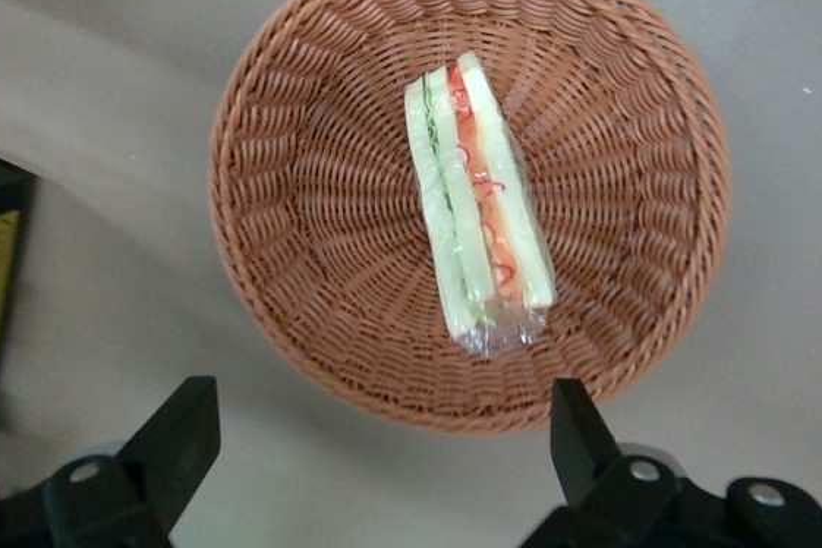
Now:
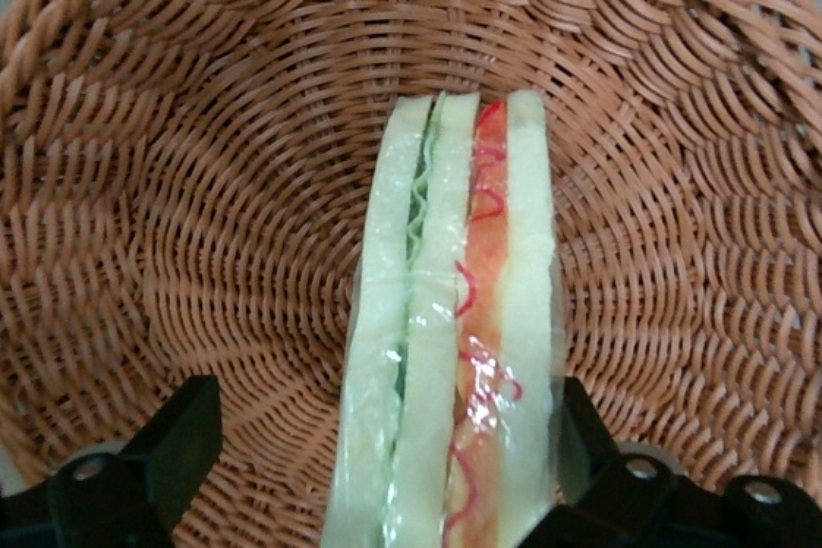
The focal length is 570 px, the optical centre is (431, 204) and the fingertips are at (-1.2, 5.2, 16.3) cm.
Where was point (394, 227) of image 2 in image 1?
[423, 143]
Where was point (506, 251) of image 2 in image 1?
[477, 129]
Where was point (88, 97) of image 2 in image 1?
[269, 115]
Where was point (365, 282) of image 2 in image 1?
[418, 171]
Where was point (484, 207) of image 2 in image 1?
[462, 116]
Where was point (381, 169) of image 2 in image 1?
[409, 120]
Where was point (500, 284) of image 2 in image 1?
[479, 145]
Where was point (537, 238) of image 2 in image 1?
[491, 118]
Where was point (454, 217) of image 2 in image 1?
[450, 125]
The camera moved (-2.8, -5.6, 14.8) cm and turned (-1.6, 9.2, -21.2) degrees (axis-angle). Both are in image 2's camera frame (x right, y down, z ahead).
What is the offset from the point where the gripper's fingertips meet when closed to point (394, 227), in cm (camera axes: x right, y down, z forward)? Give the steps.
In image 1: (423, 143)
Lens distortion: small
Corrected for the turn = (423, 143) rotated by (1.6, -9.2, 21.2) degrees = (358, 111)
Parallax in y = 111 - 227 = -116 px
Pixels from centre = 111 - 204 = -93 px
Depth = (focal length * move down - pixels from centre * move ahead) / parallax = (570 * (-5.6) - (-93) * 14.8) / (-116) = (-3192 - (-1376.4)) / (-116) = -1815.6 / (-116) = 15.7 cm
Right of the camera = (x - centre x) * depth / focal length = (394 - 431) * 15.7 / 570 = -1.0 cm
Down from the camera = (y - centre y) * depth / focal length = (227 - 204) * 15.7 / 570 = 0.6 cm
From the fingertips = (right, down, depth) - fingertips = (-1.0, 0.6, 15.7) - (-1.2, 5.2, 16.3) = (0.2, -4.6, -0.6) cm
Between the fingers? no
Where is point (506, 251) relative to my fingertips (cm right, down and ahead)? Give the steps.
In image 1: (477, 129)
Lens distortion: small
Corrected for the turn = (477, 129) rotated by (1.6, -9.2, 21.2) degrees = (414, 118)
Parallax in y = 118 - 251 = -133 px
Pixels from centre = 118 - 204 = -86 px
Depth = (focal length * move down - pixels from centre * move ahead) / parallax = (570 * (-5.6) - (-86) * 14.8) / (-133) = (-3192 - (-1272.8)) / (-133) = -1919.2 / (-133) = 14.4 cm
Right of the camera = (x - centre x) * depth / focal length = (506 - 431) * 14.4 / 570 = 1.9 cm
Down from the camera = (y - centre y) * depth / focal length = (251 - 204) * 14.4 / 570 = 1.2 cm
From the fingertips = (right, down, depth) - fingertips = (1.9, 1.2, 14.4) - (-1.2, 5.2, 16.3) = (3.1, -4.0, -1.9) cm
Between the fingers? no
